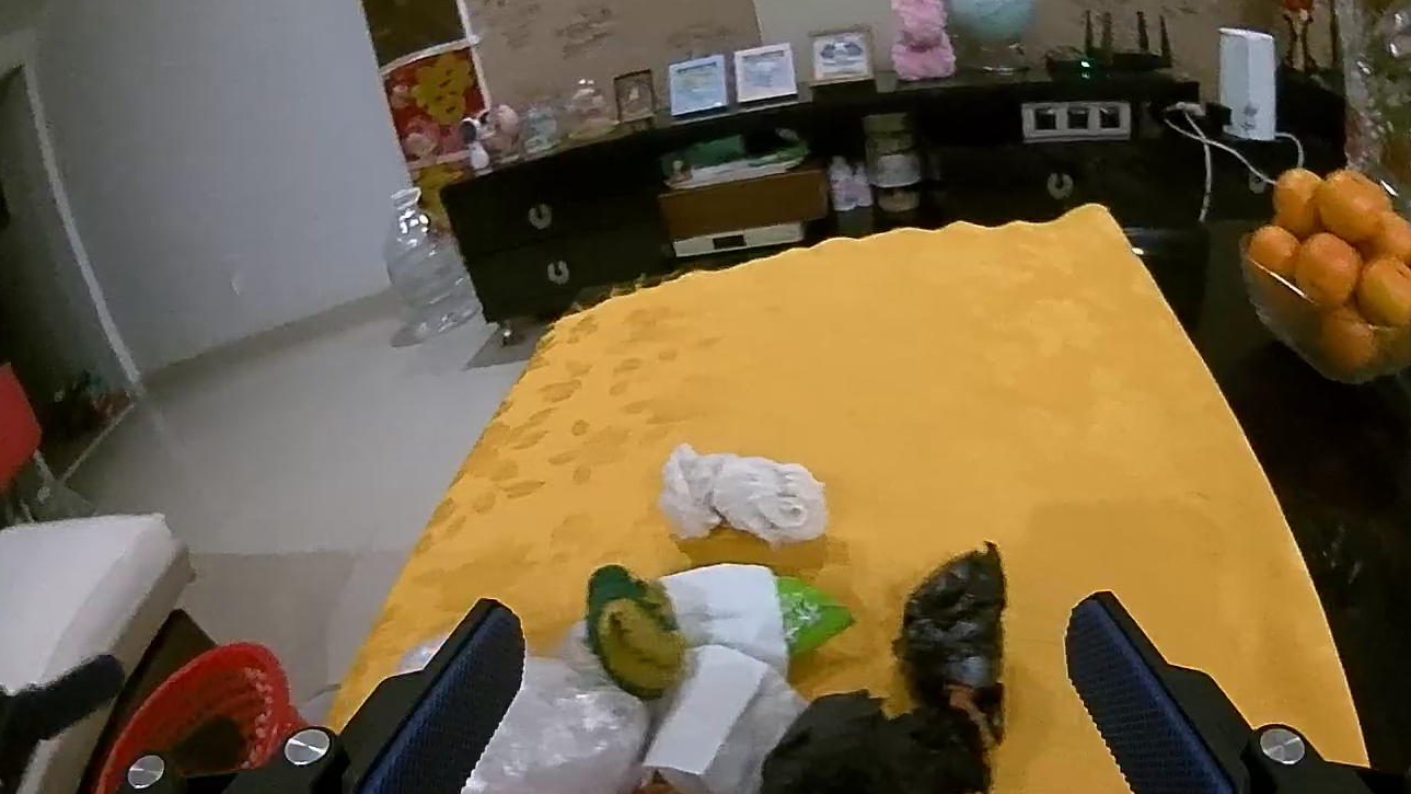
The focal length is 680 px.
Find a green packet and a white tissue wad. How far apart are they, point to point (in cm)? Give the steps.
Green packet: at (816, 610), depth: about 27.3 cm
White tissue wad: at (743, 495), depth: about 32.2 cm
Offset across the image: about 5.4 cm
Depth offset = 32.2 - 27.3 = 4.9 cm
Straight-line distance = sqrt(offset across the image^2 + depth offset^2) = sqrt(5.4^2 + 4.9^2) = 7.3 cm
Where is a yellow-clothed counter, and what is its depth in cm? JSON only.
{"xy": [1018, 402], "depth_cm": 40.2}
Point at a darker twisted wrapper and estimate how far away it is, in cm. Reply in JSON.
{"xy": [958, 632], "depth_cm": 23.1}
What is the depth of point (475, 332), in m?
1.710
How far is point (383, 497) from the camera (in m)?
1.144
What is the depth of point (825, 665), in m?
0.276
